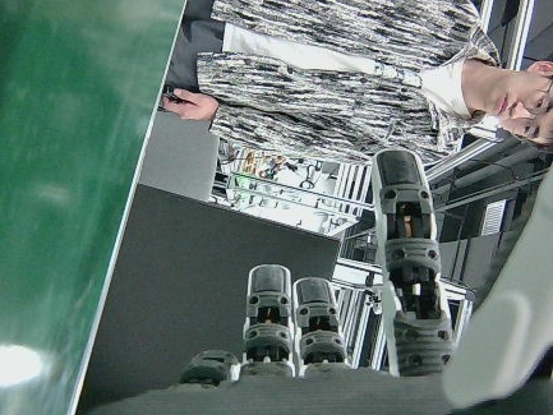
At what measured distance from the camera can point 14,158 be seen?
14.7 cm

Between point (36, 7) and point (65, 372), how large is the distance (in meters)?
0.14

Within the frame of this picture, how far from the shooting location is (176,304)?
1.802 ft

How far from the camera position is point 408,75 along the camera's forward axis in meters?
1.34

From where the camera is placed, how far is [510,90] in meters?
1.27

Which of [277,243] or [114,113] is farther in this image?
[277,243]

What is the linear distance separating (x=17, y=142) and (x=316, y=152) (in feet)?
4.07

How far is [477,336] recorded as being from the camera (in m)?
0.08

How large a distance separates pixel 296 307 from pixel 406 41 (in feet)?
3.90

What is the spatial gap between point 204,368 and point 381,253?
2.77 inches

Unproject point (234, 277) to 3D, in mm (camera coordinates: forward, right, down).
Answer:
(537, -38, 64)

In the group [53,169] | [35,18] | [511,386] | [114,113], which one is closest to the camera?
[511,386]

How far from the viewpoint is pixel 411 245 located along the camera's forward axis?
0.637 ft

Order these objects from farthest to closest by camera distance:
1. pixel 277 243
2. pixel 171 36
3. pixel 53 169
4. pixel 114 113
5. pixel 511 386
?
1. pixel 277 243
2. pixel 171 36
3. pixel 114 113
4. pixel 53 169
5. pixel 511 386

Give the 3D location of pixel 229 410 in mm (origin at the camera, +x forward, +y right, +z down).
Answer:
(97, -8, 34)

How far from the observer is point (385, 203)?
20.1 cm

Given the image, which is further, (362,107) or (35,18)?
(362,107)

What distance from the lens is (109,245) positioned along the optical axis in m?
0.23

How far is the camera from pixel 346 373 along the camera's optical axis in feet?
0.38

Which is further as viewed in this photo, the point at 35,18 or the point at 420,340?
the point at 420,340

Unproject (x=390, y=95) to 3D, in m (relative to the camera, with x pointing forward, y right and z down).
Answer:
(1.342, 0.256, -0.253)

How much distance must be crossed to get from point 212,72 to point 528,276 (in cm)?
125.2

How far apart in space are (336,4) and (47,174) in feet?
4.02
